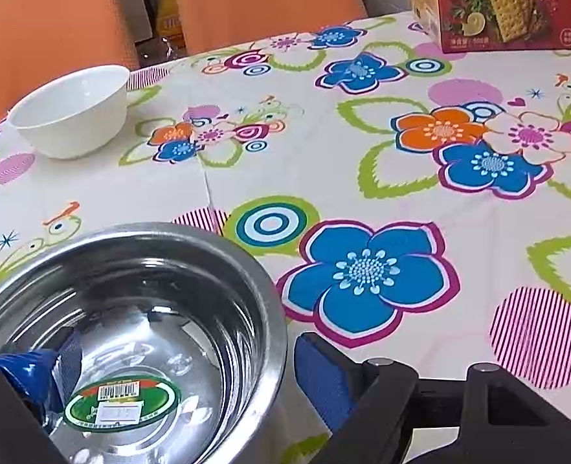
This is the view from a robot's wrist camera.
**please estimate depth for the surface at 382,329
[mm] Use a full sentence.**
The camera is separated from the surface at 382,329 by 215 mm.

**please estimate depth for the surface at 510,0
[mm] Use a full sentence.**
The camera is separated from the surface at 510,0 by 401 mm.

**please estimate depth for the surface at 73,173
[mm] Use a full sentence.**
The camera is separated from the surface at 73,173 by 367 mm.

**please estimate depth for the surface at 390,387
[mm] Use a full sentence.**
The camera is separated from the surface at 390,387 by 89 mm.

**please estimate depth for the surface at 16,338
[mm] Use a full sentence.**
The camera is separated from the surface at 16,338 by 200 mm.

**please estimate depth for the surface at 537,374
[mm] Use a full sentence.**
The camera is separated from the surface at 537,374 by 183 mm.

